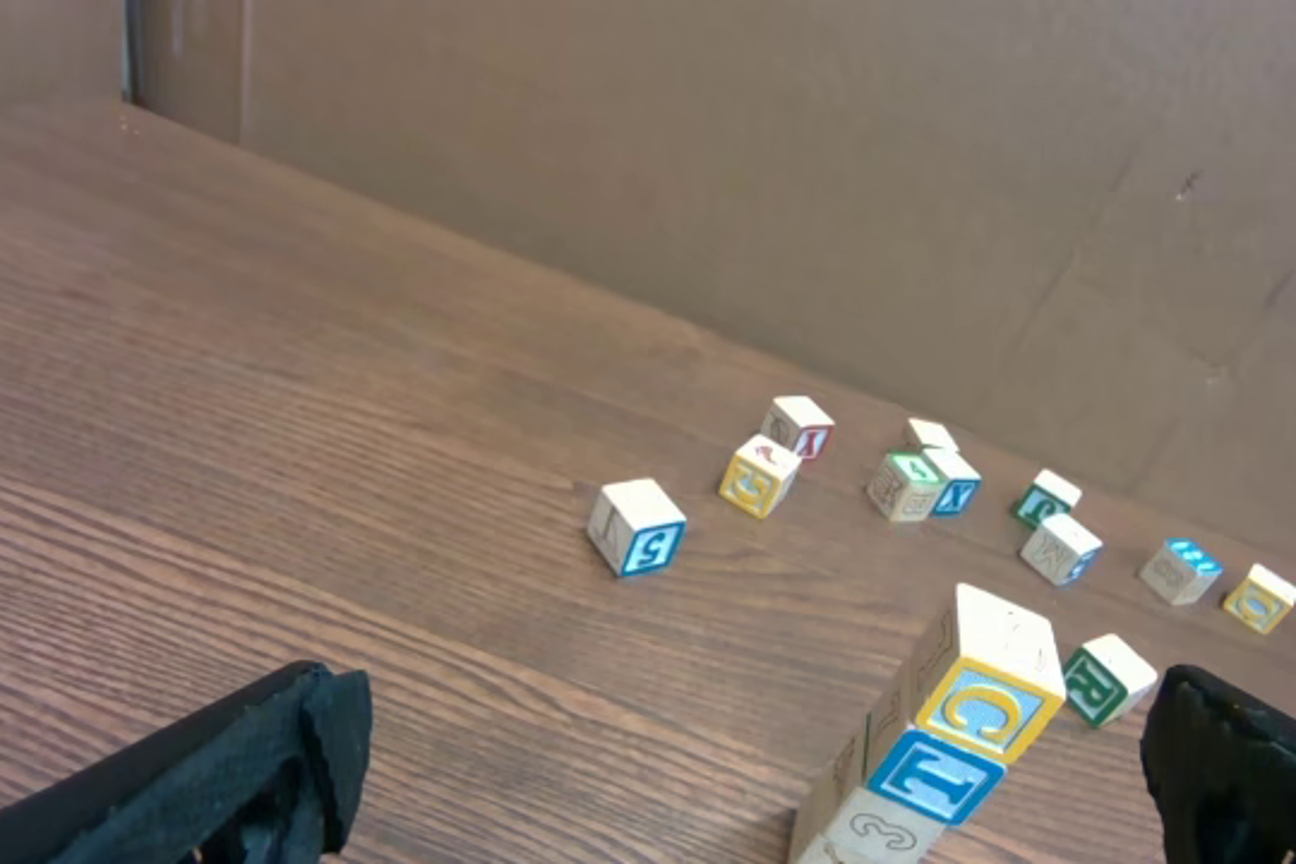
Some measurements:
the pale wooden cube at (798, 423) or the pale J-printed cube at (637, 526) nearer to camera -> The pale J-printed cube
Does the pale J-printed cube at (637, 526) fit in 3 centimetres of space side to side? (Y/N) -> N
